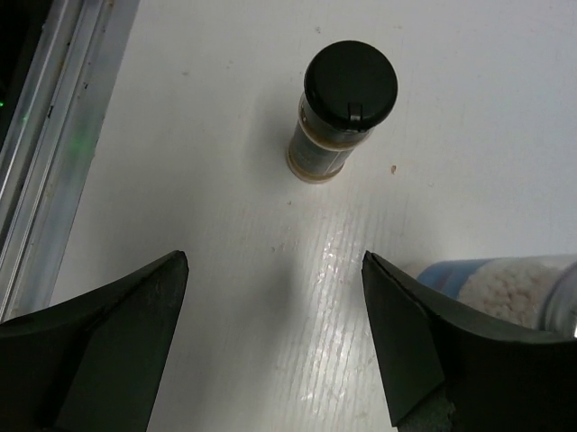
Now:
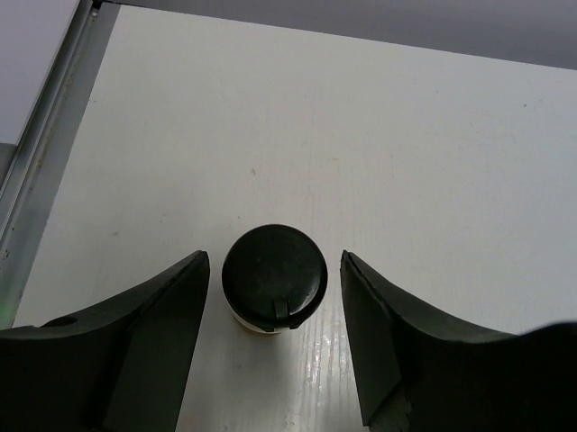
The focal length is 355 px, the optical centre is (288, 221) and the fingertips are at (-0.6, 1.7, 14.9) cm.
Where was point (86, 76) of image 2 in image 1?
out of view
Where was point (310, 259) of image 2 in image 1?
[385, 75]
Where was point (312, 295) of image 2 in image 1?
[382, 106]
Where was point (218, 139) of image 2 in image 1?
out of view
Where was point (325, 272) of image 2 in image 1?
[396, 91]
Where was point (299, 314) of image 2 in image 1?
[369, 120]
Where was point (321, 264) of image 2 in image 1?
[394, 81]
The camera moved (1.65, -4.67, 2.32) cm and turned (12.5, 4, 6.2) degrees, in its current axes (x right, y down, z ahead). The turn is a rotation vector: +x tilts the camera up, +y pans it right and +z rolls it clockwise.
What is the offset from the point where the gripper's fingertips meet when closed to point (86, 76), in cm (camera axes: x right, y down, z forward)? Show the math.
Match in image 1: out of view, so can't triangulate
Depth ≈ 28.6 cm
Right of the camera ≈ -16.6 cm
Down from the camera ≈ -11.9 cm
Offset = (right, down, depth) - fingertips = (-16.6, -11.9, 28.6) - (-0.6, 1.7, 14.9) = (-16.0, -13.6, 13.7) cm
Would closing now pinch that exact spot? no
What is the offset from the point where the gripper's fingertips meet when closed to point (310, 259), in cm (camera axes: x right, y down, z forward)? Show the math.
Match in image 1: (385, 75)
Lens distortion: small
With the camera's turn undone = (385, 75) rotated by (-12.5, -4, -6.2) degrees = (343, 153)
Shift in y = 153 - 259 = -106 px
Pixels from centre = 153 - 221 = -68 px
Depth = (focal length * move down - pixels from centre * move ahead) / shift = (355 * (-4.67) - (-68) * 2.32) / (-106) = (-1657.85 - (-157.76)) / (-106) = -1500.09 / (-106) = 14.2 cm
Right of the camera = (x - centre x) * depth / focal length = (310 - 288) * 14.2 / 355 = 0.9 cm
Down from the camera = (y - centre y) * depth / focal length = (259 - 221) * 14.2 / 355 = 1.5 cm
Offset = (right, down, depth) - fingertips = (0.9, 1.5, 14.2) - (-0.6, 1.7, 14.9) = (1.5, -0.2, -0.7) cm
Would closing now pinch that exact spot? yes
